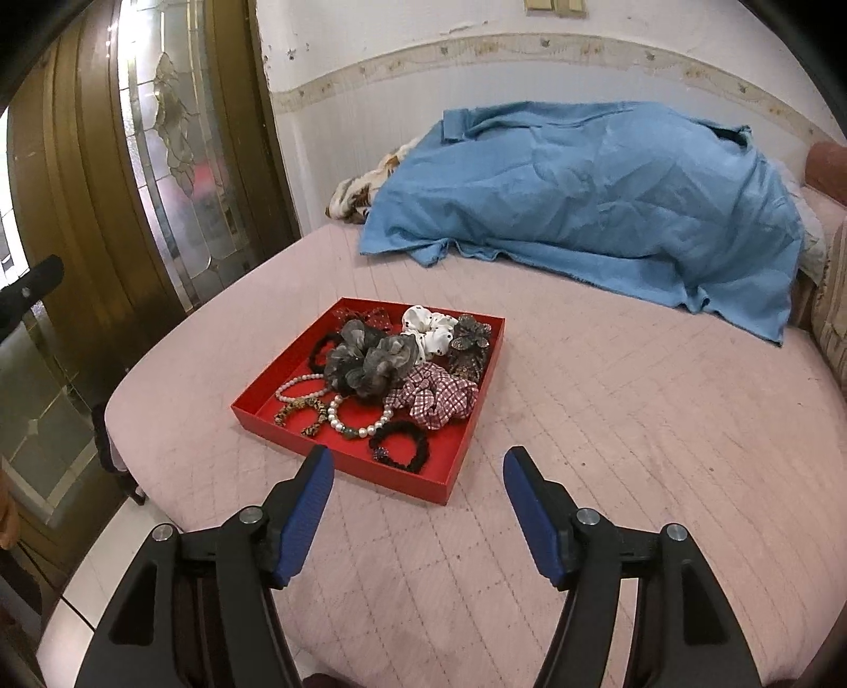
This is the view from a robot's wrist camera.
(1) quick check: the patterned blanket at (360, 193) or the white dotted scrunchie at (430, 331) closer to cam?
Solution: The white dotted scrunchie
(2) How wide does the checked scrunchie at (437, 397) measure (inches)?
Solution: Approx. 2.7 in
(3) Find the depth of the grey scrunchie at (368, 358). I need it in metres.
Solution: Approx. 0.298 m
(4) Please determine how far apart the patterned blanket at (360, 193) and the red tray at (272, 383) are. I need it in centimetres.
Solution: Approx. 61.9 cm
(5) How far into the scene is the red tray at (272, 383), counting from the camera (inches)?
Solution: Approx. 13.9 in
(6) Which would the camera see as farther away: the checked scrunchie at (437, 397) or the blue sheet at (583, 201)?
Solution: The blue sheet
